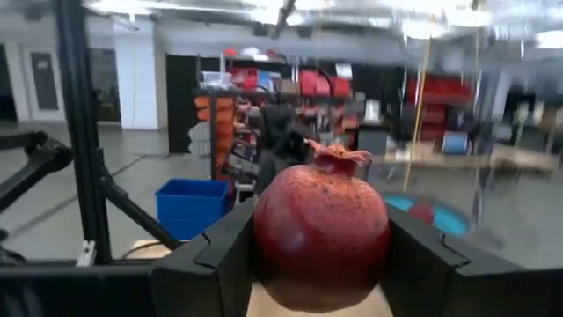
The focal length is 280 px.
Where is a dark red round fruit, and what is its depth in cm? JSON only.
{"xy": [321, 233], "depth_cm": 7.4}
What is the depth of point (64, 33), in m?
0.466
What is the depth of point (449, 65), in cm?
406.1
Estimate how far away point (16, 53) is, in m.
4.274
